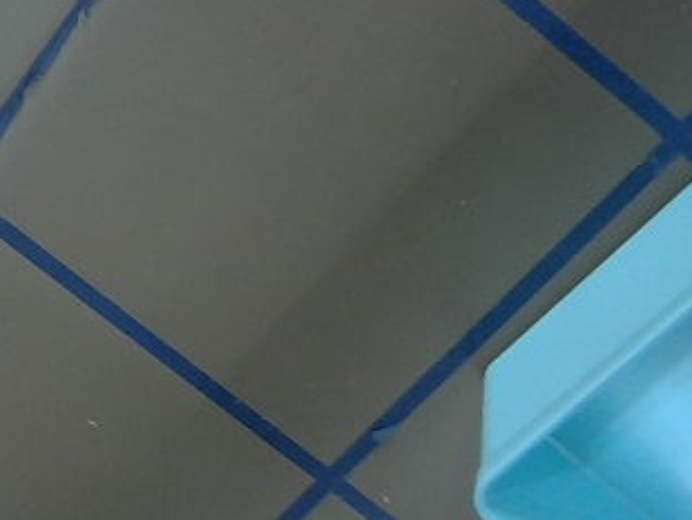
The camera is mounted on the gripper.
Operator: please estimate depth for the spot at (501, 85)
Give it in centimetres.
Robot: 46.1 cm
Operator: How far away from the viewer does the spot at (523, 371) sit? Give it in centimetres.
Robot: 47.1 cm
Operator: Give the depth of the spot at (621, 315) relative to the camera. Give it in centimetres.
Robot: 42.9 cm
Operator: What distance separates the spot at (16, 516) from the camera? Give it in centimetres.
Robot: 56.6 cm
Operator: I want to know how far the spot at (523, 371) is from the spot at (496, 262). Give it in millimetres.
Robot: 53 mm
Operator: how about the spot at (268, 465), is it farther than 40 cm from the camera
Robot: yes
